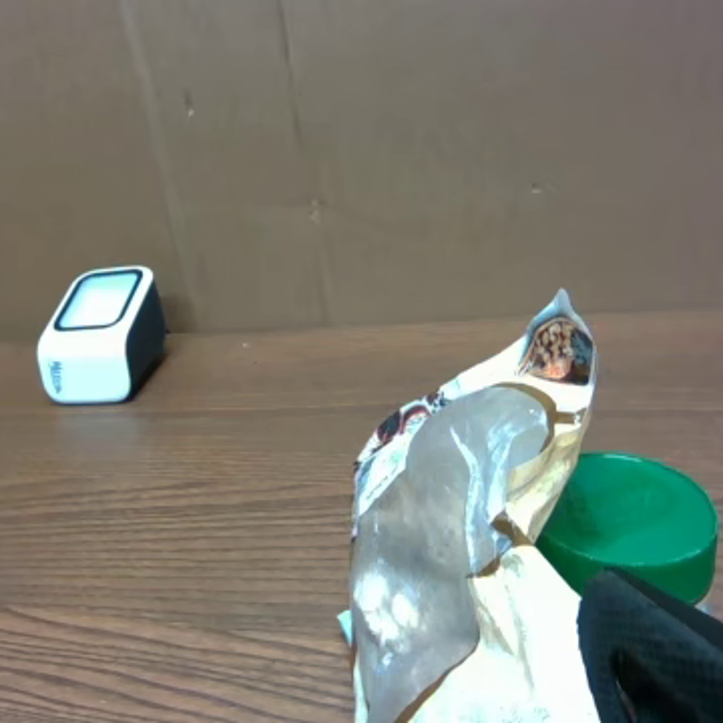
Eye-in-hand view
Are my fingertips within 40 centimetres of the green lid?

Yes.

